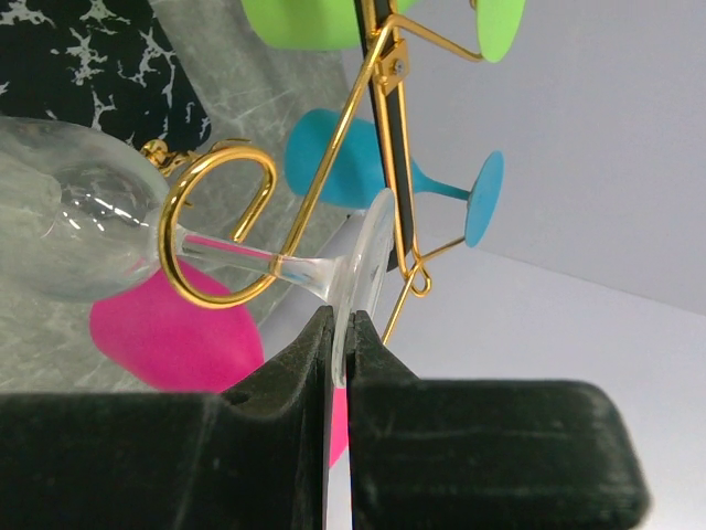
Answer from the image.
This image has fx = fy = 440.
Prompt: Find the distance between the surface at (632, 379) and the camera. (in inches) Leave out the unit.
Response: 20.1

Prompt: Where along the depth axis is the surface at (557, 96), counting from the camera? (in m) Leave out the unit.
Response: 0.466

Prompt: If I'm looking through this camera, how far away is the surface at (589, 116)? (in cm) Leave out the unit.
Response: 46.1

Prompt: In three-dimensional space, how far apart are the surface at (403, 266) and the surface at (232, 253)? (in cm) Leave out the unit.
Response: 13.8

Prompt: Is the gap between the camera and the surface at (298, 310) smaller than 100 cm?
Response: yes

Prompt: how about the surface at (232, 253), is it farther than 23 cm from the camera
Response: no

